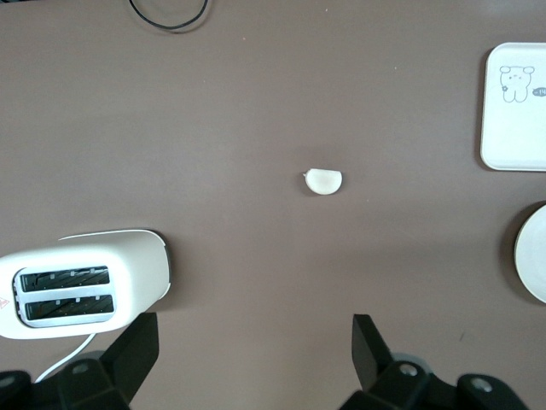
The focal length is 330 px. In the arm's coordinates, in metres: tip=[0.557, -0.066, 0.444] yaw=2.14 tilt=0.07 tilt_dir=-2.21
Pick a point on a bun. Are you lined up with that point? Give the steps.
Bun: pixel (323, 181)
Where the gripper would land: (276, 236)
Offset right in the image ≈ 0.086 m
Offset up in the image ≈ 0.098 m
Image right, in the arm's axes = (cos(yaw), sin(yaw)) = (cos(2.14), sin(2.14)) = (-0.539, 0.842)
Image up, in the arm's axes = (-sin(yaw), cos(yaw)) = (-0.842, -0.539)
Move = offset right · image right + offset up · image up = 0.086 · (-0.539, 0.842) + 0.098 · (-0.842, -0.539) = (-0.129, 0.020) m
New position = tip + move = (0.557, -0.066) + (-0.129, 0.020) = (0.428, -0.046) m
Length of the move = √((-0.129)² + 0.020²) = 0.131 m
Lined up (within 0.02 m)? 0.131 ≥ 0.02, so no
